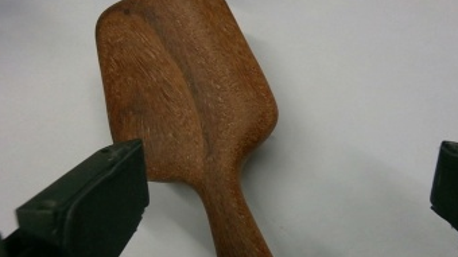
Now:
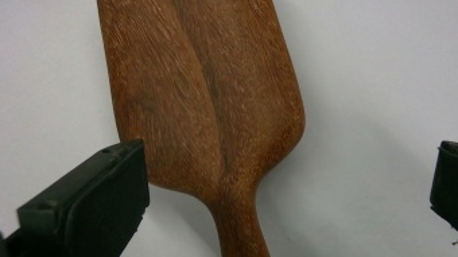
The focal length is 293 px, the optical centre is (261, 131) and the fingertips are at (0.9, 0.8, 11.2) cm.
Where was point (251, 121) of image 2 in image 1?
[228, 109]
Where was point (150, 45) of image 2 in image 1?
[139, 65]
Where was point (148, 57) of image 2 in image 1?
[138, 73]
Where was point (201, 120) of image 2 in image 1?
[184, 113]
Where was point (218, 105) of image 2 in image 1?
[198, 100]
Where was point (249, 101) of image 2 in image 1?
[225, 94]
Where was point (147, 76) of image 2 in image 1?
[137, 87]
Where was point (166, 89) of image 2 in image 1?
[153, 94]
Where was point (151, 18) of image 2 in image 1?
[140, 46]
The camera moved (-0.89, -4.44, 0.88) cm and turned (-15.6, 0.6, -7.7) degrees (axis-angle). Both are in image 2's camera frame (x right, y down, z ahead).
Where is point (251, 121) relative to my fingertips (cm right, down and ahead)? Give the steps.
In image 1: (228, 109)
Lens distortion: small
Corrected for the turn = (228, 109) rotated by (15.6, -0.6, 7.7) degrees = (232, 20)
Parallax in y = 20 - 121 = -101 px
Pixels from centre = 20 - 131 = -111 px
Depth = (focal length * move down - pixels from centre * move ahead) / parallax = (293 * (-4.44) - (-111) * 0.88) / (-101) = (-1300.92 - (-97.68)) / (-101) = -1203.24 / (-101) = 11.9 cm
Right of the camera = (x - centre x) * depth / focal length = (251 - 261) * 11.9 / 293 = -0.4 cm
Down from the camera = (y - centre y) * depth / focal length = (121 - 131) * 11.9 / 293 = -0.4 cm
Offset = (right, down, depth) - fingertips = (-0.4, -0.4, 11.9) - (0.9, 0.8, 11.2) = (-1.3, -1.2, 0.7) cm
Between the fingers? maybe
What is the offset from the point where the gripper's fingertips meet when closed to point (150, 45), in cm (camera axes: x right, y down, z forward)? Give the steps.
In image 1: (139, 65)
Lens distortion: small
Corrected for the turn = (139, 65) rotated by (15.6, -0.6, 7.7) degrees = (138, -46)
Parallax in y = -46 - 45 = -91 px
Pixels from centre = -46 - 131 = -177 px
Depth = (focal length * move down - pixels from centre * move ahead) / parallax = (293 * (-4.44) - (-177) * 0.88) / (-91) = (-1300.92 - (-155.76)) / (-91) = -1145.16 / (-91) = 12.6 cm
Right of the camera = (x - centre x) * depth / focal length = (150 - 261) * 12.6 / 293 = -4.8 cm
Down from the camera = (y - centre y) * depth / focal length = (45 - 131) * 12.6 / 293 = -3.7 cm
Offset = (right, down, depth) - fingertips = (-4.8, -3.7, 12.6) - (0.9, 0.8, 11.2) = (-5.7, -4.5, 1.4) cm
Between the fingers? no
